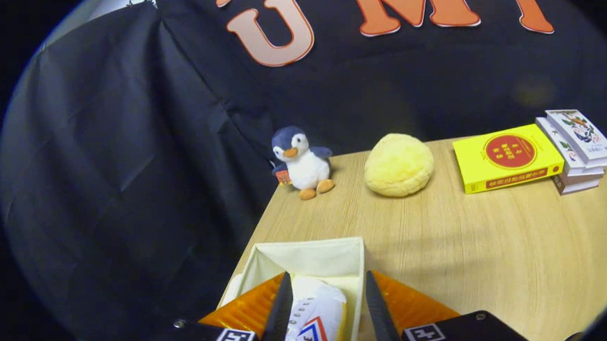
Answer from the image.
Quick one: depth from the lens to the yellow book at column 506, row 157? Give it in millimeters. The yellow book at column 506, row 157 lies at roughly 371 mm from the camera.
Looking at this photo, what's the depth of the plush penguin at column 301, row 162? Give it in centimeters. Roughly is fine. Relative to the camera, the plush penguin at column 301, row 162 sits at a depth of 62 cm.
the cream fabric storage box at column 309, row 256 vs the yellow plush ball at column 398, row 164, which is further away In this photo, of the cream fabric storage box at column 309, row 256 and the yellow plush ball at column 398, row 164, the more distant one is the yellow plush ball.
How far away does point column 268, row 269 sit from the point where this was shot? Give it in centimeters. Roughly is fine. The distance between the lens and point column 268, row 269 is 36 cm.
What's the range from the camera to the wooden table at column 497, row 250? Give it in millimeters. Seen from the camera, the wooden table at column 497, row 250 lies at a depth of 278 mm.
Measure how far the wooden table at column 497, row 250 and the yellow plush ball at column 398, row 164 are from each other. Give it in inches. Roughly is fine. Going straight from the wooden table at column 497, row 250 to the yellow plush ball at column 398, row 164 covers 12 in.
